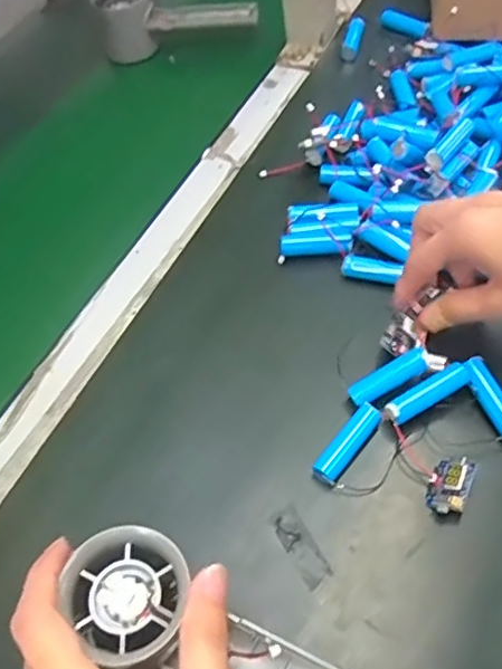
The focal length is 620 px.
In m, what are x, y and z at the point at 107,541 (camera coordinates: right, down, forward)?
(-0.065, 0.094, 0.283)

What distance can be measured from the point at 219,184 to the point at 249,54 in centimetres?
20.0

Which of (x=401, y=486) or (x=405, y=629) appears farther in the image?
(x=401, y=486)

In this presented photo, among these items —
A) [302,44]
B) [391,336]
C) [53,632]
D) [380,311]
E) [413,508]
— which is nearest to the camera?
[53,632]

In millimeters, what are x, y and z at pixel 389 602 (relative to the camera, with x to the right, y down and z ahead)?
(70, 135, 309)

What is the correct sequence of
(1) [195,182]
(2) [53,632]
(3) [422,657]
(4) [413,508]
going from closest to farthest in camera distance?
1. (2) [53,632]
2. (3) [422,657]
3. (4) [413,508]
4. (1) [195,182]

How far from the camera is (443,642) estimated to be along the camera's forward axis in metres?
0.297

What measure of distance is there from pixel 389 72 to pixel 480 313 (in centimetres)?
31.2

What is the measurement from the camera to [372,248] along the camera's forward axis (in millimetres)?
434

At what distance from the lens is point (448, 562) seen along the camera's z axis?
31.9cm

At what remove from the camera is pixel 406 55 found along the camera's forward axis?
1.794 feet

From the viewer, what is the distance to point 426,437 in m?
0.358

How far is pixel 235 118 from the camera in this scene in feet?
1.782

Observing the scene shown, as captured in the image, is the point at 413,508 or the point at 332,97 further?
the point at 332,97

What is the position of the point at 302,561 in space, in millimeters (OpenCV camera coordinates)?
(27, 119, 324)

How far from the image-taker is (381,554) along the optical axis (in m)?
0.323

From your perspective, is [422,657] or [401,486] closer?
[422,657]

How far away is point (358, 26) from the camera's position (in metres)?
0.581

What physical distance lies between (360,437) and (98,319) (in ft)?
0.652

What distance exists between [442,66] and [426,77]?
15mm

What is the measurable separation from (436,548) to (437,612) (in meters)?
0.032

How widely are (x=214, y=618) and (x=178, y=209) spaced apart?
319 millimetres

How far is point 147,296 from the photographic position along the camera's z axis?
1.439 feet
